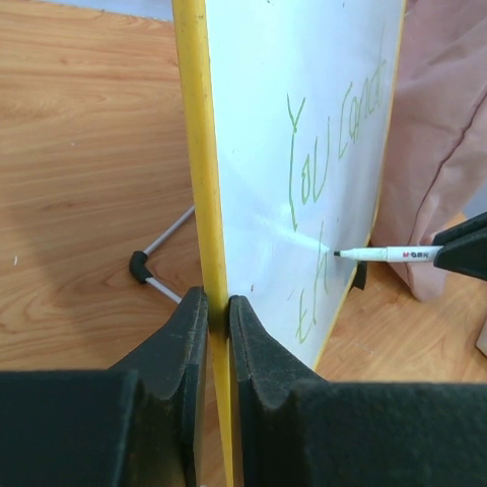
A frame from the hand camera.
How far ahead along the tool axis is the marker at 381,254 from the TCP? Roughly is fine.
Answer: Roughly 4 in
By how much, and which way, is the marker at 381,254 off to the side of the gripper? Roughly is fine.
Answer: 4 in right
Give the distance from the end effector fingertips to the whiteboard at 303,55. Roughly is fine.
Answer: Roughly 4 in
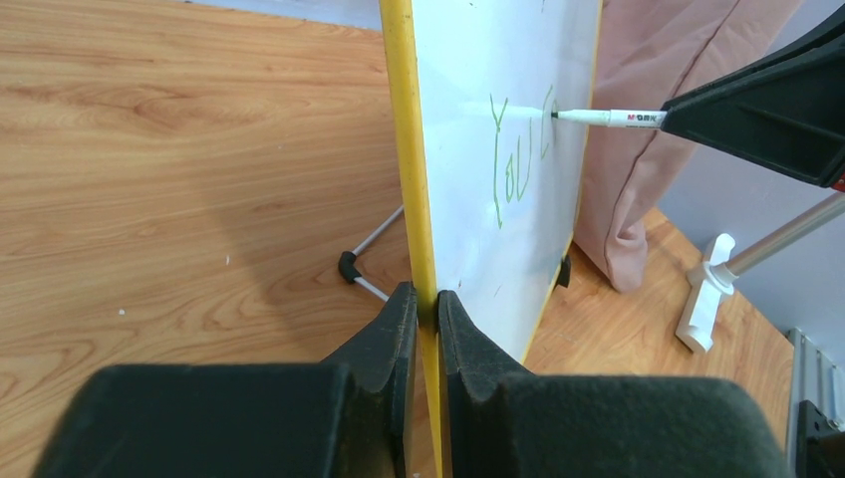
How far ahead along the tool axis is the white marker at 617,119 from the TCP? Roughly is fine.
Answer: Roughly 5 in
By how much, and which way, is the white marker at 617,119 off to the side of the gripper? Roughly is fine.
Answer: 4 in right
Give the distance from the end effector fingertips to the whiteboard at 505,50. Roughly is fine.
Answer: Roughly 4 in
